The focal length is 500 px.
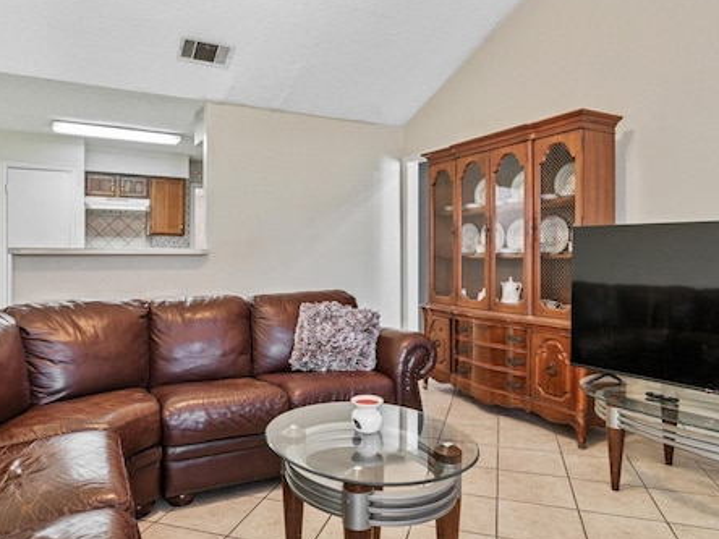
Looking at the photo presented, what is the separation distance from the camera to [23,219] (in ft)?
16.0

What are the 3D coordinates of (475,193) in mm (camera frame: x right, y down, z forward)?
(867, -579, 3846)

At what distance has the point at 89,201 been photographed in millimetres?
5597

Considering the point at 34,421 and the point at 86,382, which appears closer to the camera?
the point at 34,421

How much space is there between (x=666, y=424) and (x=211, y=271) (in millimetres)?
3308

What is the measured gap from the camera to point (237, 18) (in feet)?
11.2

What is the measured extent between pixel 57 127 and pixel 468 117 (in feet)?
12.7

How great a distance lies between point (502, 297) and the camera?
141 inches

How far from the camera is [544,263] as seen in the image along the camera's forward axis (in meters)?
3.33

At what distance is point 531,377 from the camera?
10.8 feet

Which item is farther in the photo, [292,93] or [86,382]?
[292,93]

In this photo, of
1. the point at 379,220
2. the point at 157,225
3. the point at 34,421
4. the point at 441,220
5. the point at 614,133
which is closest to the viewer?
the point at 34,421

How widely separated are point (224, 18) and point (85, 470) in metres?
3.01

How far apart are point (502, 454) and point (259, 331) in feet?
5.15

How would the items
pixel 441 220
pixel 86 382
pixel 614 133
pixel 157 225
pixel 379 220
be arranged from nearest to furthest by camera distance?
pixel 86 382 < pixel 614 133 < pixel 441 220 < pixel 379 220 < pixel 157 225

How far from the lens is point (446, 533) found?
160cm

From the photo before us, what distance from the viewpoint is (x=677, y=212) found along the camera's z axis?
3047 millimetres

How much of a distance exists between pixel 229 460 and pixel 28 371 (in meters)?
1.03

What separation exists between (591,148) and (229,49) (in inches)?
103

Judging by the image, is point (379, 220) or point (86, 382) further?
point (379, 220)

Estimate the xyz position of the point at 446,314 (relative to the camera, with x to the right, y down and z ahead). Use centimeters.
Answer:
(67, 35, 398)

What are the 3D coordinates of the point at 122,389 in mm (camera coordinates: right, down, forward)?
(-1217, 611, 2520)

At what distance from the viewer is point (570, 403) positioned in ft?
10.2
